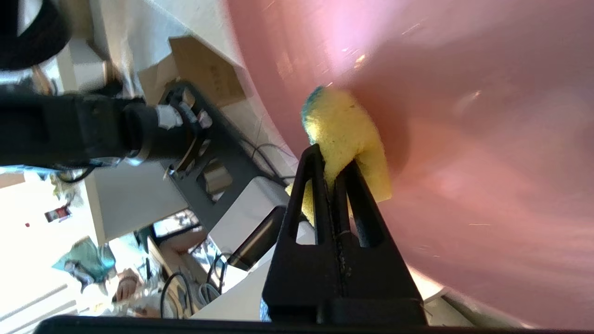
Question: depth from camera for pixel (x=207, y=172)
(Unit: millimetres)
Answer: Somewhere near 462mm.

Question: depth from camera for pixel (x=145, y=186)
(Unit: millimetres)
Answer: Somewhere near 1701mm.

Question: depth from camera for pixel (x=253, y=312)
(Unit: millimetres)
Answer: Somewhere near 254mm.

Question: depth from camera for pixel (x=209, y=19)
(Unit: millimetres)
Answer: Somewhere near 350mm.

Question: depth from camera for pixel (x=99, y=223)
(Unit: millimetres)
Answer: Somewhere near 1318mm.

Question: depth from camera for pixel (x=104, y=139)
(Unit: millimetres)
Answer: Somewhere near 352mm.

